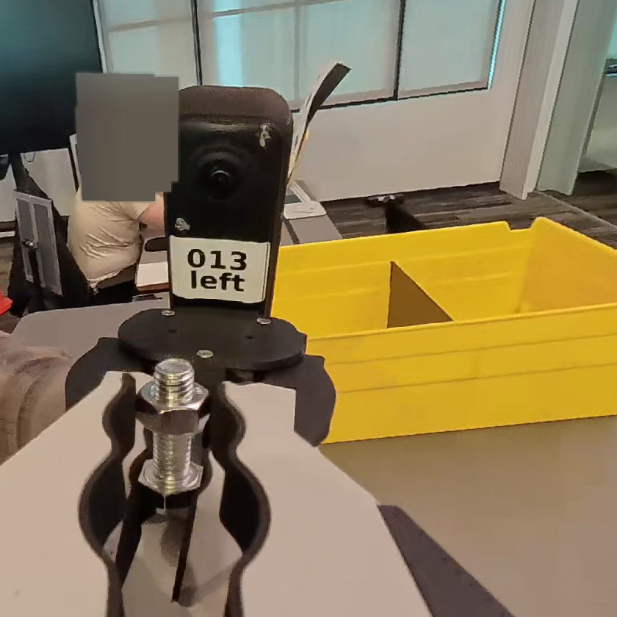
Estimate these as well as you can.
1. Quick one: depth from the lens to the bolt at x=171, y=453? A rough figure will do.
14 centimetres
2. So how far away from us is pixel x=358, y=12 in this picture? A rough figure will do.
523 centimetres
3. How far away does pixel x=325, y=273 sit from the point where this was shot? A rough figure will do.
64 centimetres
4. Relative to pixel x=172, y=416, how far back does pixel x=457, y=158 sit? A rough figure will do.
558 centimetres
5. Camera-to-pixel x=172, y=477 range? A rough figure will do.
14 centimetres
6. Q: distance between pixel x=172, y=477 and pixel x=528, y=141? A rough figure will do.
569 centimetres
